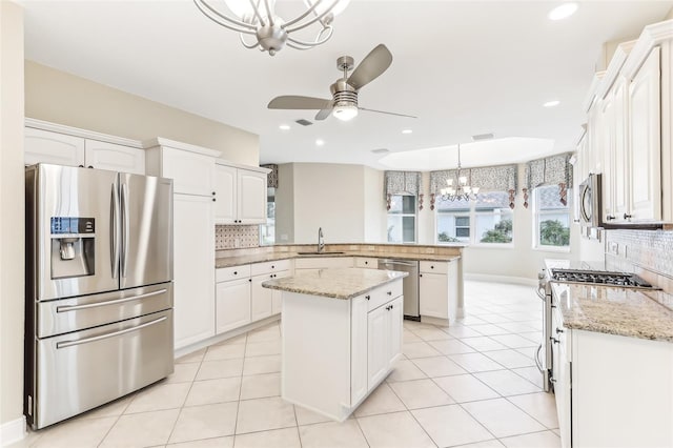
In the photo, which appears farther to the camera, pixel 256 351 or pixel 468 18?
pixel 256 351

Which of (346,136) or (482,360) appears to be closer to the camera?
(482,360)

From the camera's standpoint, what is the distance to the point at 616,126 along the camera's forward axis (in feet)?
6.16

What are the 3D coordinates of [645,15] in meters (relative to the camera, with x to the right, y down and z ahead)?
(1.97, -1.33, 2.07)

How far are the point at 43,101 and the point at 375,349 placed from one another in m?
3.42

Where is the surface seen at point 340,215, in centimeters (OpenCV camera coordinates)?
(8, -20, 716)

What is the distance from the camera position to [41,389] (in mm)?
2051

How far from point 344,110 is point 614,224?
220cm

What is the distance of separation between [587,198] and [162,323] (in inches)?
142

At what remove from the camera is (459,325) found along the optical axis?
4.15 meters

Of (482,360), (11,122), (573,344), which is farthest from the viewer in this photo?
(482,360)

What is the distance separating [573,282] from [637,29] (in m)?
1.79

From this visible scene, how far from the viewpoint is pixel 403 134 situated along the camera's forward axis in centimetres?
487

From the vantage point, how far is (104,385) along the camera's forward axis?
2307mm

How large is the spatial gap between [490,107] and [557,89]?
2.16ft

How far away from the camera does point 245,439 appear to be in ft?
6.53

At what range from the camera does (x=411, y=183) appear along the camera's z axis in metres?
8.06

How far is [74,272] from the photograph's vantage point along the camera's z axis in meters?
2.21

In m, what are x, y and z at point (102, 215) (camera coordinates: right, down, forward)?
(-1.68, -0.06, 2.32)

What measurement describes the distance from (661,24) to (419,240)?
699cm

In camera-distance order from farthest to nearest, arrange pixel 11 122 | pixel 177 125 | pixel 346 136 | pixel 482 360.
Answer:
pixel 346 136 → pixel 177 125 → pixel 482 360 → pixel 11 122

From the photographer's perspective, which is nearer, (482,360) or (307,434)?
(307,434)

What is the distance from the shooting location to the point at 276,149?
588 centimetres
